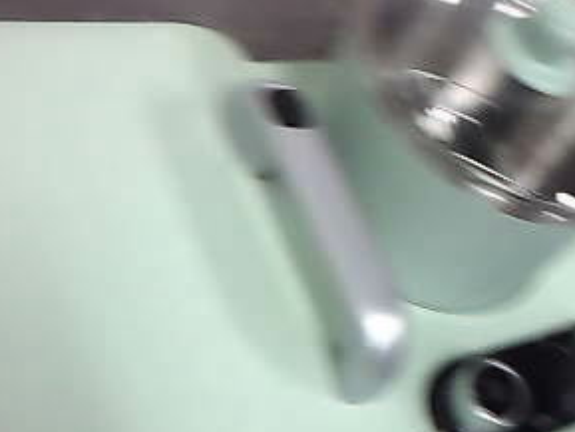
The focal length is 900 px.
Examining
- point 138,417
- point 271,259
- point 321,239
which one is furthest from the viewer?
point 271,259

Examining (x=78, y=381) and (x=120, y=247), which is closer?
(x=78, y=381)

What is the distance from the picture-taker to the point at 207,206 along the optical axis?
0.379 meters

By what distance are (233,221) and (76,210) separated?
60 millimetres

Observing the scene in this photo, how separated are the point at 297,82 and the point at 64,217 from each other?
17.1cm

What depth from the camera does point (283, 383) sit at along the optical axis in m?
0.341

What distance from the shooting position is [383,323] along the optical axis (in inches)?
13.00

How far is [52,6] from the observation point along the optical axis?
0.539m

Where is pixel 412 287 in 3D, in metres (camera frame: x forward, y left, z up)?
(0.422, -0.058, -0.034)

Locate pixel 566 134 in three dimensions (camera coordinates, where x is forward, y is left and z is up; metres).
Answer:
(0.441, -0.139, 0.042)

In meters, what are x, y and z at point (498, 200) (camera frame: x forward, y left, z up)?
(0.365, -0.086, 0.007)

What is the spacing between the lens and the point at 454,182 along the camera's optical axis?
1.203 ft

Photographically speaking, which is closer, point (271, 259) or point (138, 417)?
point (138, 417)

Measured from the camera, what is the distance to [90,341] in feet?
1.074

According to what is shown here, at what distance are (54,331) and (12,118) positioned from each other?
94mm

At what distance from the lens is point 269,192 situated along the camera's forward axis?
39.4 cm

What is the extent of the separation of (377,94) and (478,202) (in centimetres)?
6.1

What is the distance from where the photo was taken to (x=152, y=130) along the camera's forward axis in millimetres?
393

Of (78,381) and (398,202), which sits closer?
(78,381)

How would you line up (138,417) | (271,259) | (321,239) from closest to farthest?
(138,417) < (321,239) < (271,259)

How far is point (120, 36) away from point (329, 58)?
0.207m

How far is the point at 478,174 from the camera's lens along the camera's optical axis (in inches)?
14.27

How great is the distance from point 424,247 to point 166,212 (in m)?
0.112
